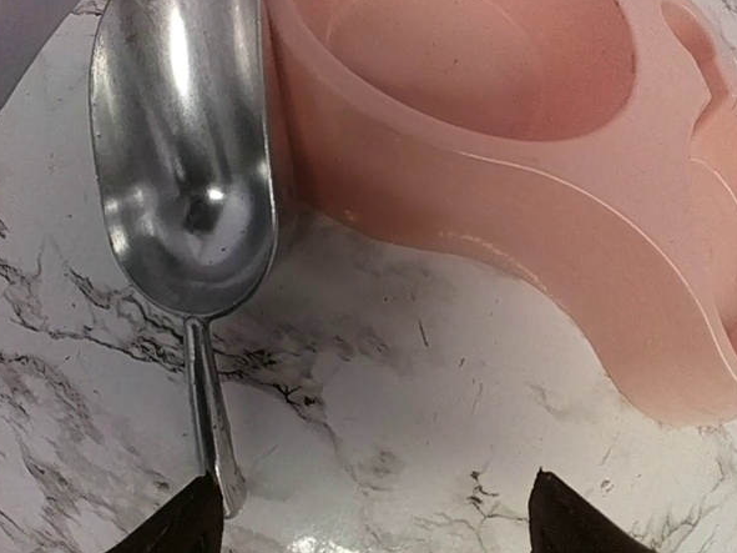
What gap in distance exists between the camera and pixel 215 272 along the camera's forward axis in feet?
0.362

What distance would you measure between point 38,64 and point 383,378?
206 millimetres

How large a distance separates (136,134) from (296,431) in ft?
0.345

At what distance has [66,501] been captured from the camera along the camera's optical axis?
4.55 inches

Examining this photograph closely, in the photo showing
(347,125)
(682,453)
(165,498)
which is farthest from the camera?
(682,453)

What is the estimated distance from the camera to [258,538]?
12.5cm

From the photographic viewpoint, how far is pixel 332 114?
10.1 centimetres

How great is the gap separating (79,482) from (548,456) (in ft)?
0.585

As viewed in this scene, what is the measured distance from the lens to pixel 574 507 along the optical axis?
2.78 inches

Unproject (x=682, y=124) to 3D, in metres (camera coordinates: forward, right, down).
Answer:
(0.112, 0.109, -0.053)

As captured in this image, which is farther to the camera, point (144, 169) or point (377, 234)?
point (377, 234)

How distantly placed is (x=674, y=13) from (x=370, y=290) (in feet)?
0.596

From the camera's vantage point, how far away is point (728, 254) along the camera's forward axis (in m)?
0.159

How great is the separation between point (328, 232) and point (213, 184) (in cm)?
4.6

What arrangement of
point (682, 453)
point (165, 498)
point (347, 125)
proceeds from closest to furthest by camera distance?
point (347, 125) < point (165, 498) < point (682, 453)

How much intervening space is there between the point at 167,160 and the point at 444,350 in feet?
0.352

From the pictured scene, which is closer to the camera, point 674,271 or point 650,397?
point 674,271

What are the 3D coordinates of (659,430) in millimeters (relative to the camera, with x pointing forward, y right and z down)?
(151, 132, 69)

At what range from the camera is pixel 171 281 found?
111mm

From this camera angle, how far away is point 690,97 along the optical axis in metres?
0.115

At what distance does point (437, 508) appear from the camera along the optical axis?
13.4 centimetres

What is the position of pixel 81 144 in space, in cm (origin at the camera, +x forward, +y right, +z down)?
(13.5, -11.3, -5.3)

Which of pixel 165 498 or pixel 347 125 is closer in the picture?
pixel 347 125
